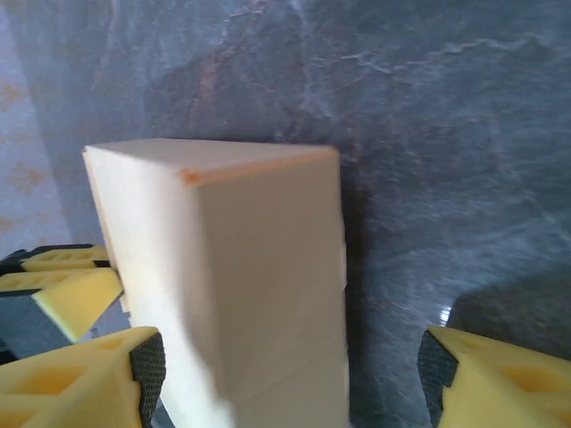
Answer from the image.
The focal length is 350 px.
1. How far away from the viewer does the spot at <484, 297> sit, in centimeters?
About 8.5 centimeters.
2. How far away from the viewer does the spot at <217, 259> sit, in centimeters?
About 7.8 centimeters.
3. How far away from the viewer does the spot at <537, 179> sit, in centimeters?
About 7.0 centimeters.
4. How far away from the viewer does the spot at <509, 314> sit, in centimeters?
About 8.1 centimeters.
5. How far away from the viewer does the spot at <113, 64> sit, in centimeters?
About 23.4 centimeters.
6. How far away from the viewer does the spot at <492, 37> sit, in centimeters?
About 7.0 centimeters.
